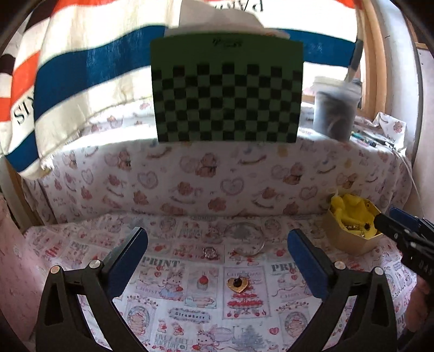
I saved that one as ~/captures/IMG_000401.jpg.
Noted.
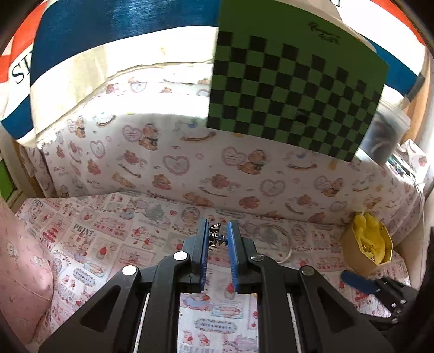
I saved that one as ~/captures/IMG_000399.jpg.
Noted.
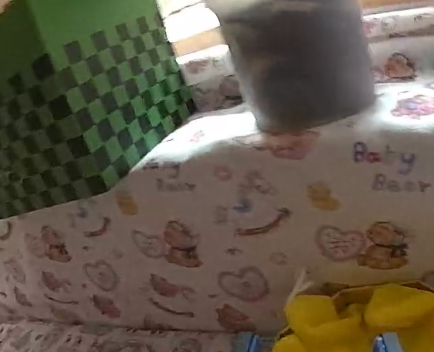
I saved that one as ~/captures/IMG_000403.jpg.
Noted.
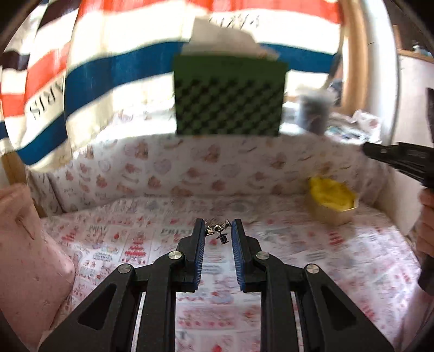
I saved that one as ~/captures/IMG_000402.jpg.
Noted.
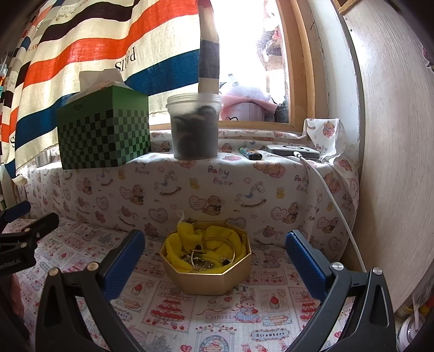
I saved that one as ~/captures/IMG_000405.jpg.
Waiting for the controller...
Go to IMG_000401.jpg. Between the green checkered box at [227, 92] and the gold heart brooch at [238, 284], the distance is 22 cm.
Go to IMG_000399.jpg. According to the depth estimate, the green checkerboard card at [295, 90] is 11 cm from the camera.
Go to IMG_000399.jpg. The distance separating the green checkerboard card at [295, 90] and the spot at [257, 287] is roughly 14 cm.
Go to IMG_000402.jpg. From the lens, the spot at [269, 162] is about 31 cm away.
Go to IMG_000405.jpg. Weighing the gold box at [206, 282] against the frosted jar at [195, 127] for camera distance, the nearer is the gold box.
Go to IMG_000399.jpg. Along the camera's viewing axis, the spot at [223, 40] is 9 cm out.
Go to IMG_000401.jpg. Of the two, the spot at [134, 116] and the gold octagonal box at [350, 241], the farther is the spot at [134, 116].
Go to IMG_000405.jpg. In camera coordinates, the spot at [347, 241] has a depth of 22 cm.
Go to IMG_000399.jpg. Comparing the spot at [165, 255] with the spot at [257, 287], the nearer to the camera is the spot at [257, 287].
